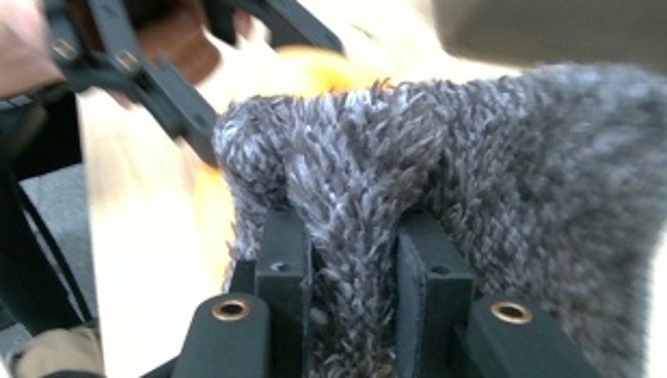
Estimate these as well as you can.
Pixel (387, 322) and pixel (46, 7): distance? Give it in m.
0.17 m
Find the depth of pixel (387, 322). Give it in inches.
3 in
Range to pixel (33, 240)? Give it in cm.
43 cm
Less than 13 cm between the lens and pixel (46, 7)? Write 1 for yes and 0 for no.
0
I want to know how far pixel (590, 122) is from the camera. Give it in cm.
9 cm
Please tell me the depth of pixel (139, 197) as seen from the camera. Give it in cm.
33 cm
